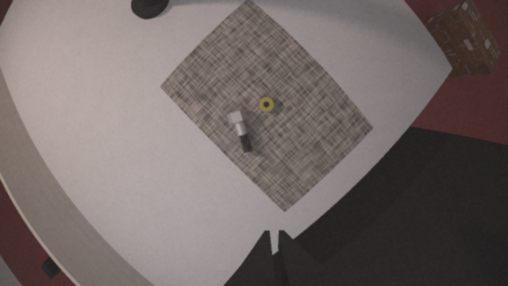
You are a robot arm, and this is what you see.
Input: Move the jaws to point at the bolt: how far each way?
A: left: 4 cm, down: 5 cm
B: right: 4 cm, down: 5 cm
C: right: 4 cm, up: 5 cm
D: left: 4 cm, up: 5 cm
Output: D
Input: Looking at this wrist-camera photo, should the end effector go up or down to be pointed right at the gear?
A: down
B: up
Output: B
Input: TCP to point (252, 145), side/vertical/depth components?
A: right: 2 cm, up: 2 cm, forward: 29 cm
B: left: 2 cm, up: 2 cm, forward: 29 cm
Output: B
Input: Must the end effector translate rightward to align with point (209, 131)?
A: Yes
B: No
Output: B
